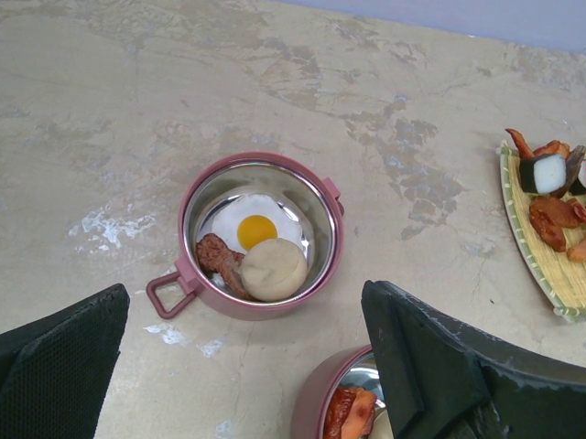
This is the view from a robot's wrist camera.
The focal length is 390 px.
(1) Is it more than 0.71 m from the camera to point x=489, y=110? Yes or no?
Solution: No
